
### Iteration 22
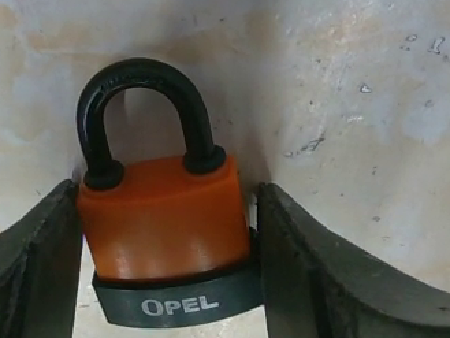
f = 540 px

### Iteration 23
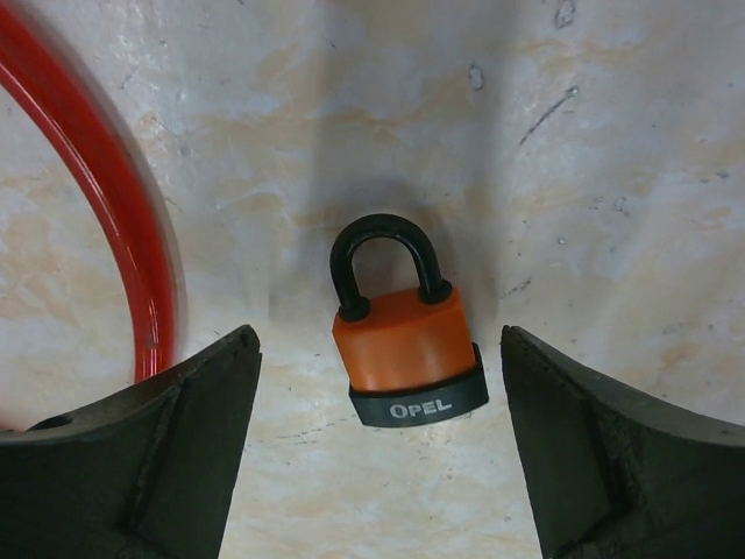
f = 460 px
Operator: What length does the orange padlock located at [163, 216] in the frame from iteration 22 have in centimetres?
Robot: 7.1 cm.
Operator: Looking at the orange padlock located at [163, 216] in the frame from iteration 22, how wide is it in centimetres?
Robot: 4.0 cm.
